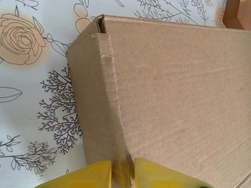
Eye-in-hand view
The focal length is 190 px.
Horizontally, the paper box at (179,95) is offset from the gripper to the right.
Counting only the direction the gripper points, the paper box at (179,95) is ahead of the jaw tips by 3.6 centimetres.
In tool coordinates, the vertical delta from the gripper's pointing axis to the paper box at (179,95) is 2.4 centimetres up.
